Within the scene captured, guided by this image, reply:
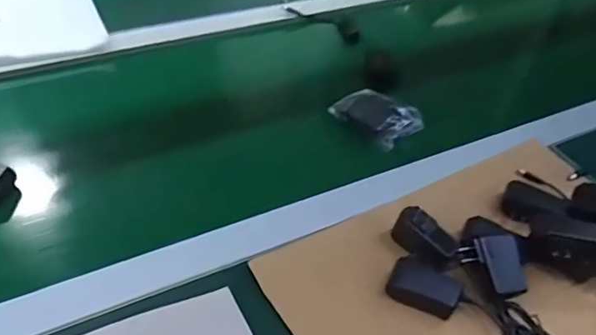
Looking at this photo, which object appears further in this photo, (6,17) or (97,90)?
(6,17)

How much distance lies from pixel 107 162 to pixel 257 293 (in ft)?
1.267

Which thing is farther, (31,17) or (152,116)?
(31,17)

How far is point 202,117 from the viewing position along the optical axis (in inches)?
30.85

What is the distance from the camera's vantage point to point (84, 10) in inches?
35.69

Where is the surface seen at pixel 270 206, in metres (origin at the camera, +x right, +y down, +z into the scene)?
(-0.043, 0.060, 0.819)

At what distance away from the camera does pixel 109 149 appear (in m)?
0.810

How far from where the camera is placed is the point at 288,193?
0.819 metres

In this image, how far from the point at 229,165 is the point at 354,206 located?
219mm

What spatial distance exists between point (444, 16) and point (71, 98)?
1.056 meters

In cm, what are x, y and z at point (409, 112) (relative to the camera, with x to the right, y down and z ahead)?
(15.6, -7.7, 78.3)

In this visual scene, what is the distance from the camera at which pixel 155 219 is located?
2.647 feet

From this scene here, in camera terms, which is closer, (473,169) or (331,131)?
(473,169)

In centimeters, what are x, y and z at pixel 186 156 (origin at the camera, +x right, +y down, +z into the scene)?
(-16.6, -1.6, 79.4)

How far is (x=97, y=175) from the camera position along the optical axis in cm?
81.8

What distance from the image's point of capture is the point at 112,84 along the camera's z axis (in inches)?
31.49

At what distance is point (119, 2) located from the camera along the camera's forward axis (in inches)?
48.74

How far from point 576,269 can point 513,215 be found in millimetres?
101

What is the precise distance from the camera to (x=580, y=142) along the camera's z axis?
33.65 inches

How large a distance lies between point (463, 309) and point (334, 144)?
31.7 cm

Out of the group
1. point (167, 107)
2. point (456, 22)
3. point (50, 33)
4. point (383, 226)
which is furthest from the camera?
point (456, 22)

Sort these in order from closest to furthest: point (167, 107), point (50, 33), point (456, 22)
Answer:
1. point (167, 107)
2. point (50, 33)
3. point (456, 22)

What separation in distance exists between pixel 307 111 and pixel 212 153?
15.2 centimetres
